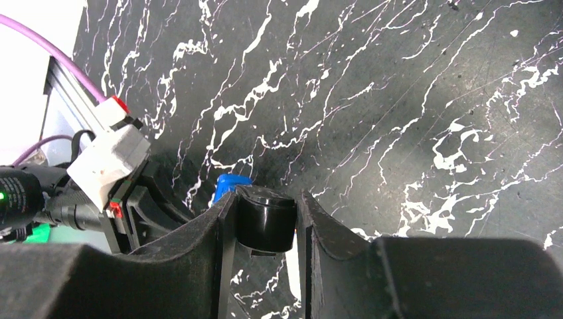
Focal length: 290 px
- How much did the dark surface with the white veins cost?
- I can't tell the price of that surface from the photo.
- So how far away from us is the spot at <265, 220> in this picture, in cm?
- 13.2 cm
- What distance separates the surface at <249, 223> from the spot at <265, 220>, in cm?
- 0.8 cm
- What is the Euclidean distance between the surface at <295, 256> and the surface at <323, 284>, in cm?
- 28.1 cm
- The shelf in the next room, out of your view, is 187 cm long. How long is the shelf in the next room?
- 187 cm
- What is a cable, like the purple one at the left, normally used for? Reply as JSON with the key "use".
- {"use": "carrying power or data between devices"}
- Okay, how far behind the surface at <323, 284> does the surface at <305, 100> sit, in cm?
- 23.6 cm
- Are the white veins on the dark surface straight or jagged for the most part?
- Mostly jagged and irregular
